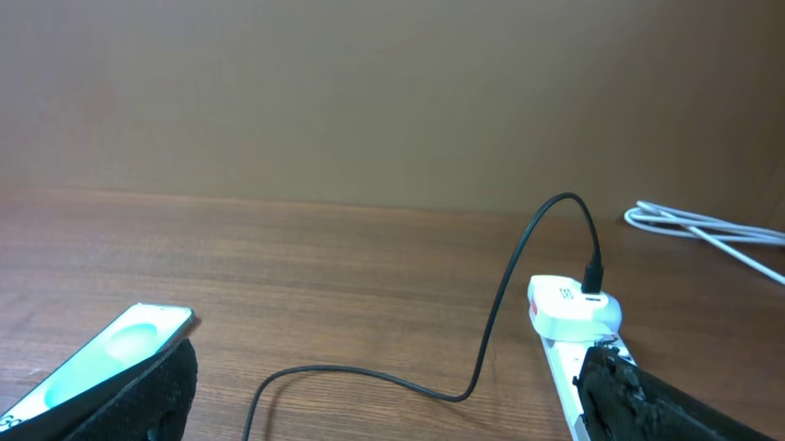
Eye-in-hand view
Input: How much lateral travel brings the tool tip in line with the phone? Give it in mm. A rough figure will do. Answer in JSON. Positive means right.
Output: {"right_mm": -219}
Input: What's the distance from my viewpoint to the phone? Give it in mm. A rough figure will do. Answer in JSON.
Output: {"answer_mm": 363}
